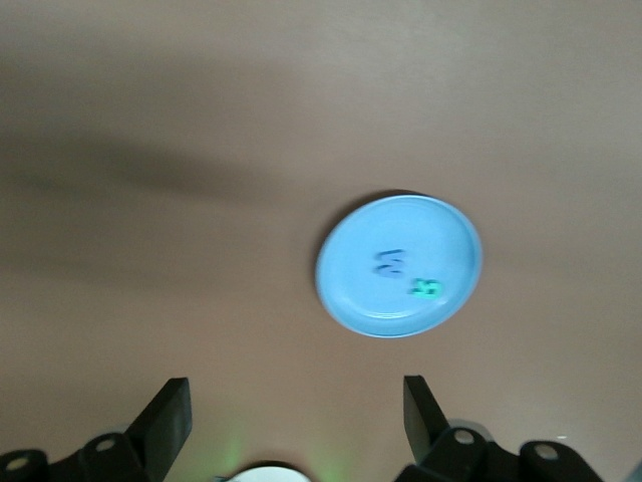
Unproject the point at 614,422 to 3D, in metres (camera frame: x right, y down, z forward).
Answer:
(0.499, 0.307, 0.659)

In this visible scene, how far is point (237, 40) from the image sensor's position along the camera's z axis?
1.202 feet

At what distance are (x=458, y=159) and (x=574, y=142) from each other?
0.133 m

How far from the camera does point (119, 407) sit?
1.848 ft

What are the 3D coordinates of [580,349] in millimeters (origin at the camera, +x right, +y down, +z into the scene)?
(387, 161, 578)

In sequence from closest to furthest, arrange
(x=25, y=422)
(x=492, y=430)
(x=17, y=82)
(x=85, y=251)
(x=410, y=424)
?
(x=410, y=424), (x=17, y=82), (x=85, y=251), (x=25, y=422), (x=492, y=430)

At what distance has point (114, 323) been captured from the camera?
1.633ft

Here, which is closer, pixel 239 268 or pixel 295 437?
pixel 239 268

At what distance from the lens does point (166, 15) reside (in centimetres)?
35.3

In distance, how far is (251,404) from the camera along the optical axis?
580 mm

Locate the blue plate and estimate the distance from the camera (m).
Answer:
(350,291), 0.495 m

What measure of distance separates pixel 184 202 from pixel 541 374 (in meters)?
0.575

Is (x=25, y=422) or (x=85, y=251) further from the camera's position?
(x=25, y=422)

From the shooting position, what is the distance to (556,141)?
434 mm

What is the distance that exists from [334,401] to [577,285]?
15.04 inches

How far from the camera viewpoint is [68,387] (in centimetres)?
54.0

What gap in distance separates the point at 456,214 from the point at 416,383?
1.090 ft

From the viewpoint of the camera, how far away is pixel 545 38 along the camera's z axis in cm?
38.6
